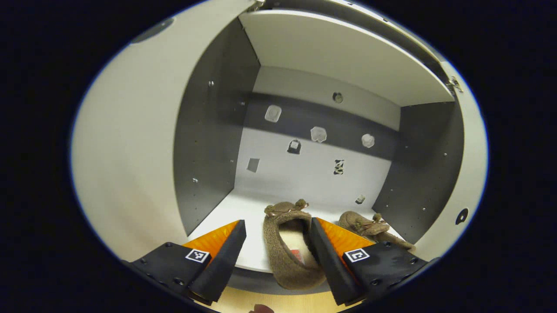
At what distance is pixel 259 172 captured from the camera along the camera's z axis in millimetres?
393

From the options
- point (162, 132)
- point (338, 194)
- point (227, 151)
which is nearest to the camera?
point (162, 132)

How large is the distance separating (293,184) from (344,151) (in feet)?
0.619

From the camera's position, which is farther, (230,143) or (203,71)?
(230,143)

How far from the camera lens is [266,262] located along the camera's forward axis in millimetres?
149

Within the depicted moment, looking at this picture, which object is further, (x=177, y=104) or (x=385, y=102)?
(x=385, y=102)

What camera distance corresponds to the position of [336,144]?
366mm

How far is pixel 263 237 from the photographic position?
0.687ft

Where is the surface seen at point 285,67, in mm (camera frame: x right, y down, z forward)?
(23, -287, 308)

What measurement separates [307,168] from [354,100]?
0.268m

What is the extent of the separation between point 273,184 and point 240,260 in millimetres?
274

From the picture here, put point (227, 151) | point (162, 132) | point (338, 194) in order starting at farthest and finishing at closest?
point (338, 194) > point (227, 151) > point (162, 132)

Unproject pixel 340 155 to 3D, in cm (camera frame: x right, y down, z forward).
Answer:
(18.2, -0.9, 37.5)

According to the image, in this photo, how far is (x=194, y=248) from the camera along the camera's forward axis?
73 mm

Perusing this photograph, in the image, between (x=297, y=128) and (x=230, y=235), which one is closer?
(x=230, y=235)

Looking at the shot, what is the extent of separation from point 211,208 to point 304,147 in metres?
0.287

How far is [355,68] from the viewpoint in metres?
0.236

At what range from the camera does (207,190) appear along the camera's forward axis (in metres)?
0.219

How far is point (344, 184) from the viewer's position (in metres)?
0.400

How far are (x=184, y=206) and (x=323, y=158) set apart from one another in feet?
1.168

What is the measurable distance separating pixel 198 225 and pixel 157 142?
0.184m

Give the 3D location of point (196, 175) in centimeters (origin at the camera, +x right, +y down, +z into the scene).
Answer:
(-11.5, 2.8, 17.2)

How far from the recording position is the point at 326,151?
374 mm
